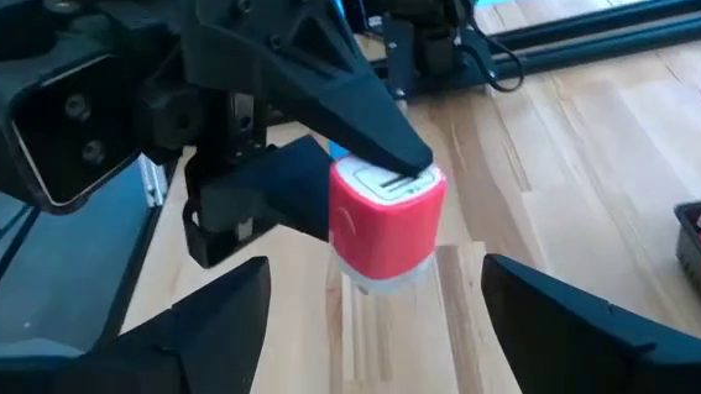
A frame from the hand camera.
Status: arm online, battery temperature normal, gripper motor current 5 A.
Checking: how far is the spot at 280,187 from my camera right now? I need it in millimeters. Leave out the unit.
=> 162
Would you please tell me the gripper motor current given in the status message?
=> The gripper motor current is 5 A.
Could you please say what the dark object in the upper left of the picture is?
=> It is a black robotic arm with a gripper.
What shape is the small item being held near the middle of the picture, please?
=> It is roughly a box shape with rounded edges.
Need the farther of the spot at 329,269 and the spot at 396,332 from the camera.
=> spot at 329,269
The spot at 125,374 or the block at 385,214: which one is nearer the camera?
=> spot at 125,374
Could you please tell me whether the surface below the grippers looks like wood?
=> Yes, the surface has a wood-grain look.
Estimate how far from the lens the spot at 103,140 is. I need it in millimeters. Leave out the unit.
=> 136
